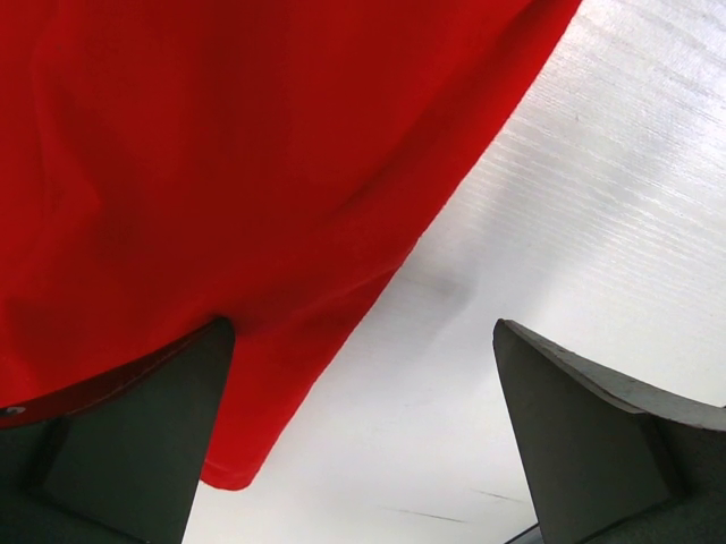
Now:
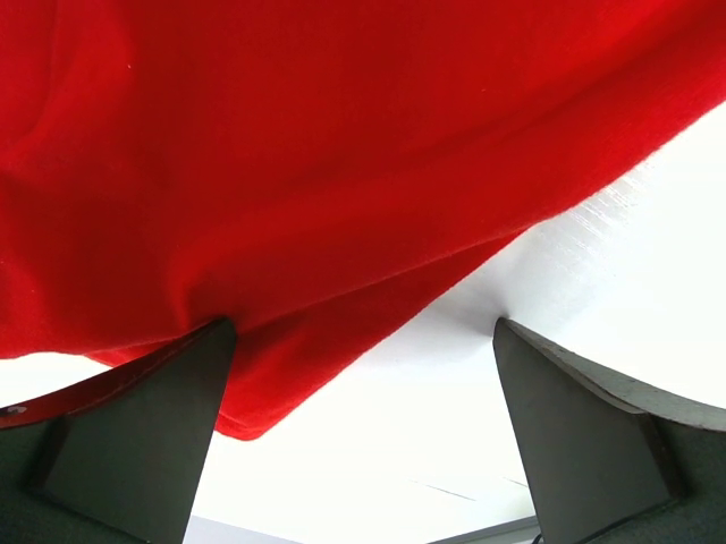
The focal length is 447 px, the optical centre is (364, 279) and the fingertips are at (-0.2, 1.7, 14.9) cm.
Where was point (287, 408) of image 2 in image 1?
[268, 444]
